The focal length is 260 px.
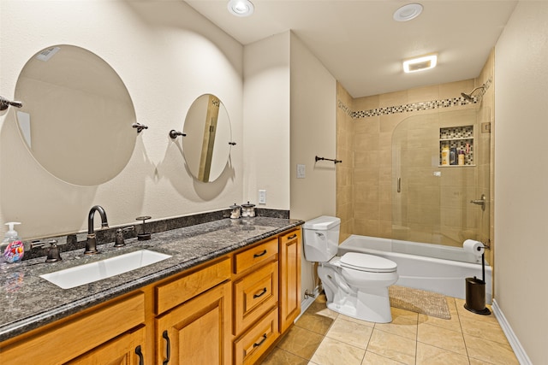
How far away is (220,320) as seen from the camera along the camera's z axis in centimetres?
125

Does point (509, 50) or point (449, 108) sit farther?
point (449, 108)

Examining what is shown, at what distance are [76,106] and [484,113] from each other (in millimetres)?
3427

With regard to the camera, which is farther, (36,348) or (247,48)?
(247,48)

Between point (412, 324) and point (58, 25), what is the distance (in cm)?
298

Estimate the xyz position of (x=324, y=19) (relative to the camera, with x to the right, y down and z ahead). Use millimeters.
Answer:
(396, -1270, 2008)

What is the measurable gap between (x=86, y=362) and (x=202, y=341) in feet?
1.58

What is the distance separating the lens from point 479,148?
105 inches

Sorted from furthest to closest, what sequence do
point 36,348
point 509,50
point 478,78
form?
1. point 478,78
2. point 509,50
3. point 36,348

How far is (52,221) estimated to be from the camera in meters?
1.17

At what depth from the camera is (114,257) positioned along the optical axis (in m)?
1.17

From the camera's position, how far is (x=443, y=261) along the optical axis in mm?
2652

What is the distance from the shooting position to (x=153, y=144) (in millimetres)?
1608

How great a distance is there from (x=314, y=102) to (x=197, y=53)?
1.19 meters

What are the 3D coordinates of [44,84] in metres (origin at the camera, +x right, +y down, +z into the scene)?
(-1.02, -0.44, 1.15)

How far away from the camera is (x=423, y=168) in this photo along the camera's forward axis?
3012mm

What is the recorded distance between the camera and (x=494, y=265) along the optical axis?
2.37 m

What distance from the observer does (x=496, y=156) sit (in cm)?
231

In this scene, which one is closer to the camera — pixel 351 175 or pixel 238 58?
pixel 238 58

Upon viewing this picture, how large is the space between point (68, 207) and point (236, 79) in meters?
1.63

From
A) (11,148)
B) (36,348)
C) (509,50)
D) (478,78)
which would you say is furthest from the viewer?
(478,78)

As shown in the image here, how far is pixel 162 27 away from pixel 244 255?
59.8 inches

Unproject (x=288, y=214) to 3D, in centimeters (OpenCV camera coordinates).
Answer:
(12, 26, 214)
